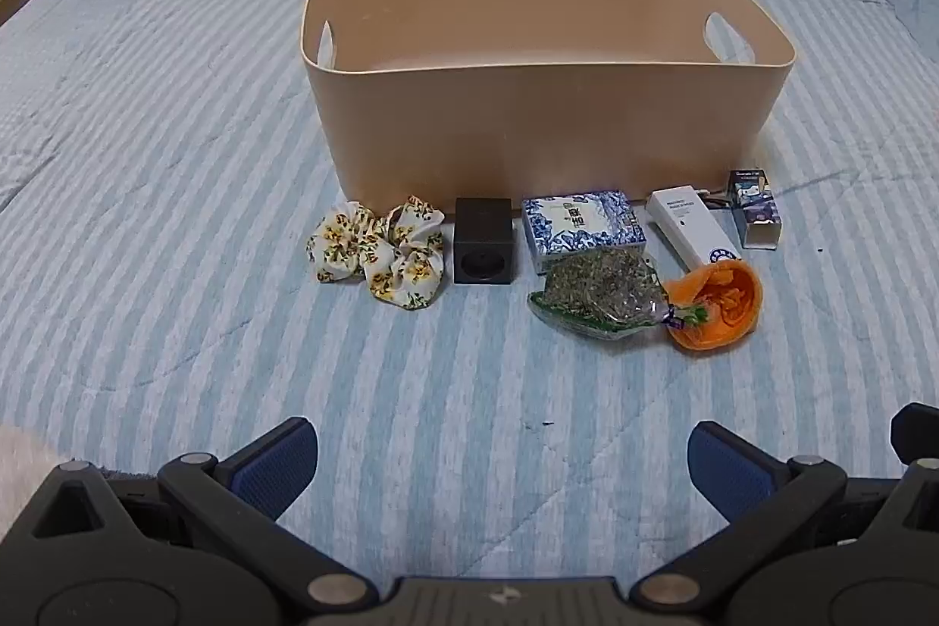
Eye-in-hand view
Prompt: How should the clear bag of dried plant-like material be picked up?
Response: Grip it gently around its middle so the thin plastic doesn't tear and the contents aren't crushed.

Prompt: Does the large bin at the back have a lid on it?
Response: No, its top is open

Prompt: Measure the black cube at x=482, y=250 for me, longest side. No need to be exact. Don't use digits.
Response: Five centimetres

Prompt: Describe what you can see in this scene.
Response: Several small items, including floral fabric, a black box, small cartons, a clear bag of dried plant-like material and an orange cup-shaped object, are lined up on a striped quilted cover. A large bin stands behind them. Two black gripper jaws with blue pads reach in from the bottom of the view.

